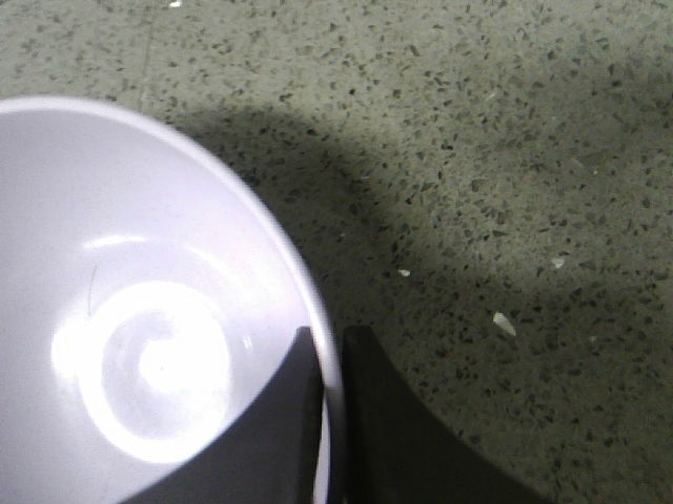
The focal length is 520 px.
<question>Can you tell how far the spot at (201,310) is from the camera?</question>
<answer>15.5 centimetres.</answer>
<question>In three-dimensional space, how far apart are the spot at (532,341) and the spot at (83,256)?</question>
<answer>13.4 centimetres.</answer>
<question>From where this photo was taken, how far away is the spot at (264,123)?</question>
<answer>17.1 centimetres.</answer>
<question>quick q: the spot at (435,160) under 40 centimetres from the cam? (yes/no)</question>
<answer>Yes.</answer>
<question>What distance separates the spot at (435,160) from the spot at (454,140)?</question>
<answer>0.8 centimetres.</answer>
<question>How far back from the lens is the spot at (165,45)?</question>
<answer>17.7 centimetres.</answer>
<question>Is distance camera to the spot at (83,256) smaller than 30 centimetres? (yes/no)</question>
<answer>Yes.</answer>
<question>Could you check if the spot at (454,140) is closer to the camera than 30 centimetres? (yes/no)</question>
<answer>Yes.</answer>
